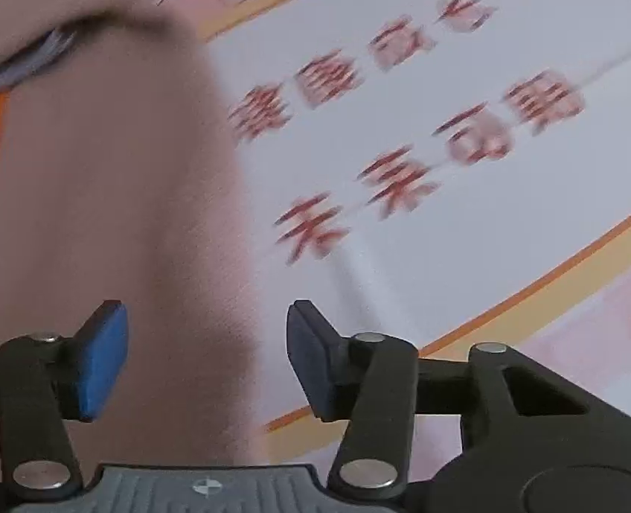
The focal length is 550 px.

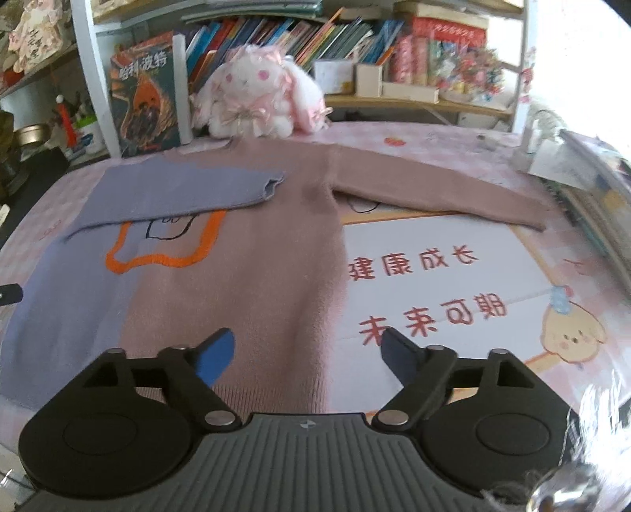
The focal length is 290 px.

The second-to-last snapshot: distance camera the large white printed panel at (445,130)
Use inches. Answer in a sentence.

The camera is separated from the large white printed panel at (445,130) by 8.3in.

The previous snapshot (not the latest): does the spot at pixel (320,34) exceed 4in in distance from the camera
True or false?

true

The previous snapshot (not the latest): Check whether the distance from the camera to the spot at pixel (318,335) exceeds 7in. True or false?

false

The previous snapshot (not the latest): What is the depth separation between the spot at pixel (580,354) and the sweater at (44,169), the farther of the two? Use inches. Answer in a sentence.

Measured from the camera, the sweater at (44,169) sits behind the spot at pixel (580,354) by 2.8in.

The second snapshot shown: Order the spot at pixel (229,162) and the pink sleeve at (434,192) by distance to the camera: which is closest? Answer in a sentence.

Comparing how far the spot at pixel (229,162) and the pink sleeve at (434,192) are from the camera, the nearer is the pink sleeve at (434,192).

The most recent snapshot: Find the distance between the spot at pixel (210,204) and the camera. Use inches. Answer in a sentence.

The distance between the lens and the spot at pixel (210,204) is 12.5in.

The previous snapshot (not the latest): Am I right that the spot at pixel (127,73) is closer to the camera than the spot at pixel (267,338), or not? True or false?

false

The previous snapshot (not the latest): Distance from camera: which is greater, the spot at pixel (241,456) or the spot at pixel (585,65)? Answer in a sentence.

Of the spot at pixel (241,456) and the spot at pixel (585,65), the more remote from the camera is the spot at pixel (585,65).

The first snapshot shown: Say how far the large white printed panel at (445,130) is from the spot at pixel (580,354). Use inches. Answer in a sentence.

Measured in 3D, the distance from the large white printed panel at (445,130) to the spot at pixel (580,354) is 3.9in.

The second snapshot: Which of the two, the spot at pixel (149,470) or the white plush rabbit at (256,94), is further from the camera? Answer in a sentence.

Of the spot at pixel (149,470) and the white plush rabbit at (256,94), the one farther from the camera is the white plush rabbit at (256,94).

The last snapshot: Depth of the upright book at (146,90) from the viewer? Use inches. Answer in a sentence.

The upright book at (146,90) has a depth from the camera of 16.5in.

